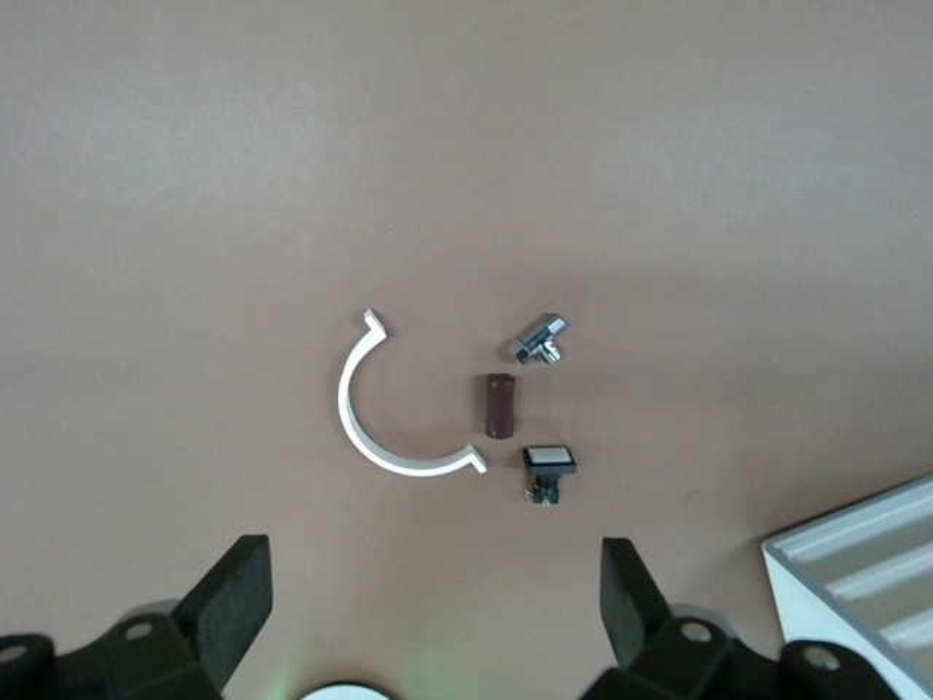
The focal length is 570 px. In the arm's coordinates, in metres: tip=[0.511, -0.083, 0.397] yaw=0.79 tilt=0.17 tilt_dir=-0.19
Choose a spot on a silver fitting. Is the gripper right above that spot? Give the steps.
Silver fitting: pixel (535, 343)
Spot straight below the gripper: (419, 326)
Offset right in the image: about 0.112 m
Offset up in the image: about -0.018 m
Image right, in the arm's axes = (cos(yaw), sin(yaw)) = (cos(0.79), sin(0.79)) = (0.704, 0.710)
Image up, in the arm's axes = (-sin(yaw), cos(yaw)) = (-0.710, 0.704)
Move = offset right * image right + offset up * image up = 0.112 * (0.704, 0.710) + (-0.018) * (-0.710, 0.704) = (0.092, 0.067) m
New position = tip + move = (0.511, -0.083) + (0.092, 0.067) = (0.603, -0.016) m
Length of the move = sqrt(0.092^2 + 0.067^2) = 0.114 m
Lined up (within 0.02 m)? 0.114 >= 0.02, so no
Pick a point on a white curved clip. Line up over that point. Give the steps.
White curved clip: pixel (410, 467)
Spot straight below the gripper: (419, 326)
Offset right in the image: about -0.016 m
Offset up in the image: about -0.143 m
Image right, in the arm's axes = (cos(yaw), sin(yaw)) = (cos(0.79), sin(0.79)) = (0.704, 0.710)
Image up, in the arm's axes = (-sin(yaw), cos(yaw)) = (-0.710, 0.704)
Move = offset right * image right + offset up * image up = -0.016 * (0.704, 0.710) + (-0.143) * (-0.710, 0.704) = (0.090, -0.112) m
New position = tip + move = (0.511, -0.083) + (0.090, -0.112) = (0.601, -0.195) m
Length of the move = sqrt(0.090^2 + (-0.112)^2) = 0.144 m
Lined up before the move (within 0.02 m)? 0.144 >= 0.02, so no
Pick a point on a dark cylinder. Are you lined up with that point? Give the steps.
Dark cylinder: pixel (500, 385)
Spot straight below the gripper: (419, 326)
Offset right in the image: about 0.078 m
Offset up in the image: about -0.060 m
Image right, in the arm's axes = (cos(yaw), sin(yaw)) = (cos(0.79), sin(0.79)) = (0.704, 0.710)
Image up, in the arm's axes = (-sin(yaw), cos(yaw)) = (-0.710, 0.704)
Move = offset right * image right + offset up * image up = 0.078 * (0.704, 0.710) + (-0.060) * (-0.710, 0.704) = (0.098, 0.013) m
New position = tip + move = (0.511, -0.083) + (0.098, 0.013) = (0.609, -0.070) m
Length of the move = sqrt(0.098^2 + 0.013^2) = 0.099 m
Lined up (within 0.02 m)? 0.099 >= 0.02, so no
